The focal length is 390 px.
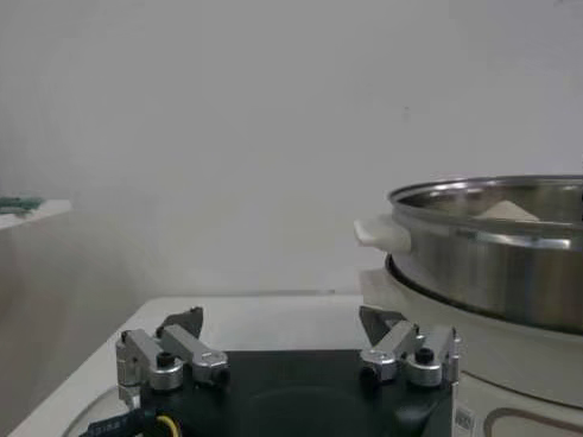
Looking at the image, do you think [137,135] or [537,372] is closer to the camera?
[537,372]

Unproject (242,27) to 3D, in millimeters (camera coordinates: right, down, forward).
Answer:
(-83, -320, 652)

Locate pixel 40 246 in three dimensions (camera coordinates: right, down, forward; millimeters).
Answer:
(-506, 56, 747)

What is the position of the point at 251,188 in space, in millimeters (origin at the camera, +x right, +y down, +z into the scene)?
(-74, -55, 705)

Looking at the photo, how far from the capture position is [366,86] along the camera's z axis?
2.169 ft

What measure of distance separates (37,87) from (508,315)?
80.6 centimetres

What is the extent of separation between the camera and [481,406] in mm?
286

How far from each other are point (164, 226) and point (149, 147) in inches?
5.84

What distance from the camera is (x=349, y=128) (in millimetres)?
676

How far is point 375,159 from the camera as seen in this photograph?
0.684 metres

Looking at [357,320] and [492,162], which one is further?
[492,162]

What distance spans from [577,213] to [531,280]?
0.856ft

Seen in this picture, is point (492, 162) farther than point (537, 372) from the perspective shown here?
Yes

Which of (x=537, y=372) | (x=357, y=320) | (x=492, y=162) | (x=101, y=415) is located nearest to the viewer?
(x=537, y=372)

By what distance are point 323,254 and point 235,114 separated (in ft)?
0.971

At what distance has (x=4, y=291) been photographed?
771 millimetres

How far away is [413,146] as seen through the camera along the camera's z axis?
677 mm

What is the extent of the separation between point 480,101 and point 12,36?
0.828 metres

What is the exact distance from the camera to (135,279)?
751 millimetres

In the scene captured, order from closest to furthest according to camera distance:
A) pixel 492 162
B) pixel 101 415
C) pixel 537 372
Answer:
pixel 537 372
pixel 101 415
pixel 492 162

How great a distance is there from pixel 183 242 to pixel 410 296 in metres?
0.503

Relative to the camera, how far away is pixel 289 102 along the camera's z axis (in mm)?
672

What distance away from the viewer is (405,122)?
2.196 ft
